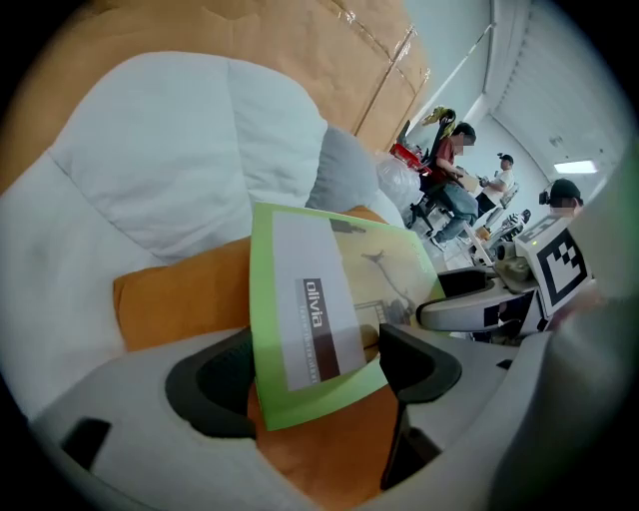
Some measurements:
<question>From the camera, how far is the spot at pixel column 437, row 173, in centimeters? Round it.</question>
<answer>105 cm</answer>
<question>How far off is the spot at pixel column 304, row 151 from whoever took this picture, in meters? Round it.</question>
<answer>0.26 m</answer>
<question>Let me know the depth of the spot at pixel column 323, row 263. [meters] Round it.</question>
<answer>0.12 m</answer>
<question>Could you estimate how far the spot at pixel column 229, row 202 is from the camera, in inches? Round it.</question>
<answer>8 in</answer>
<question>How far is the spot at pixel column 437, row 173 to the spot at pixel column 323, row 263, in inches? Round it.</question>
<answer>62 in</answer>
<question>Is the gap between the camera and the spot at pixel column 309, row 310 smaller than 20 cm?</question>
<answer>yes</answer>
